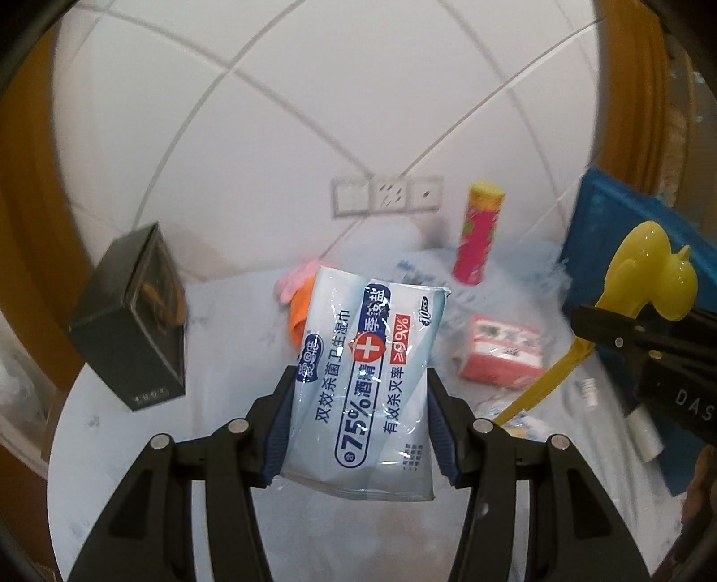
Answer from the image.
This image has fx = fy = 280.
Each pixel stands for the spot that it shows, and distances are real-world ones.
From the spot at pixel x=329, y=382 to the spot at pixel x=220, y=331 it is 39 cm.
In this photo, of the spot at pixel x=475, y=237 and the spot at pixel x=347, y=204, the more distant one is the spot at pixel x=347, y=204.
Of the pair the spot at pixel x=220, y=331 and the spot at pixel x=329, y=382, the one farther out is the spot at pixel x=220, y=331.
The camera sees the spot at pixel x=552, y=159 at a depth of 56 cm.
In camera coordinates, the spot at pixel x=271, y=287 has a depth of 53 cm.
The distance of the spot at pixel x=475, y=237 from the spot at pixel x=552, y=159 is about 45 cm.
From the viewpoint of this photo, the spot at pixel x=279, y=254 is 58 cm away.
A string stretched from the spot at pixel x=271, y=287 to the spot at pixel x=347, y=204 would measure 23 cm.
